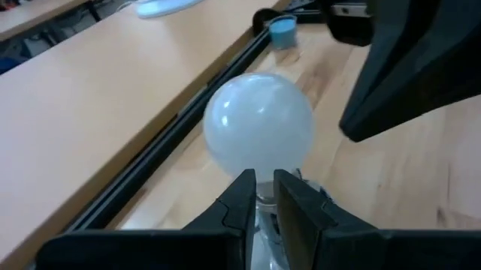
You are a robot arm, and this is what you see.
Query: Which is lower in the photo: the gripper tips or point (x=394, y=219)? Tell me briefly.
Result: In the photo, point (x=394, y=219) appears lower than the gripper tips.
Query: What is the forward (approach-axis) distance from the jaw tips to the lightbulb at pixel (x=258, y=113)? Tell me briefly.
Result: 1.7 cm from the fingertips.
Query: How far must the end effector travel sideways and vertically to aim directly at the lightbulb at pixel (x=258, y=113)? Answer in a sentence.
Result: Move 0.3 cm to the left and 2.6 cm up.
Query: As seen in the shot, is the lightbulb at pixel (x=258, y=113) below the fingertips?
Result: No.
